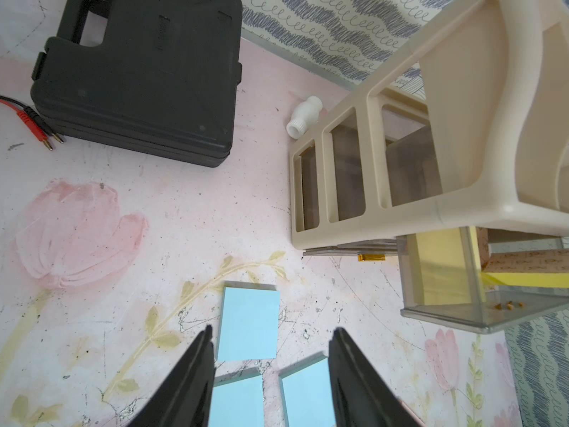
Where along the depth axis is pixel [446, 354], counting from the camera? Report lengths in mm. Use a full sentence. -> From the viewpoint of this photo, pixel [446, 354] is 488 millimeters away.
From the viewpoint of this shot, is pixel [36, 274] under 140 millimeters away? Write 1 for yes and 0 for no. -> 0
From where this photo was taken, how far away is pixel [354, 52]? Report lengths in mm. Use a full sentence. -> The distance between the lens and pixel [354, 52] is 468 millimeters.
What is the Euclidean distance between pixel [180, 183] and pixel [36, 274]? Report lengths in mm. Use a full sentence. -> The distance from pixel [180, 183] to pixel [36, 274] is 161 millimeters.
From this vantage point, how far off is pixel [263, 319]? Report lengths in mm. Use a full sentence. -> The range from the camera to pixel [263, 319] is 312 millimeters.
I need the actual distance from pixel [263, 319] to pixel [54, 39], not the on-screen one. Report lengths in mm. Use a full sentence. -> The estimated distance from pixel [54, 39] to pixel [263, 319] is 352 millimeters.
